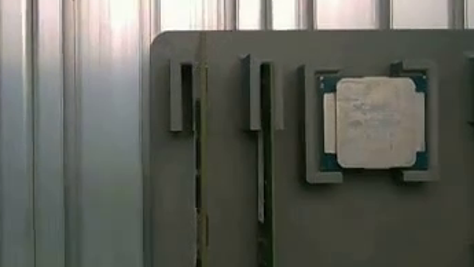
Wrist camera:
the square silver processor_width: 5 centimetres
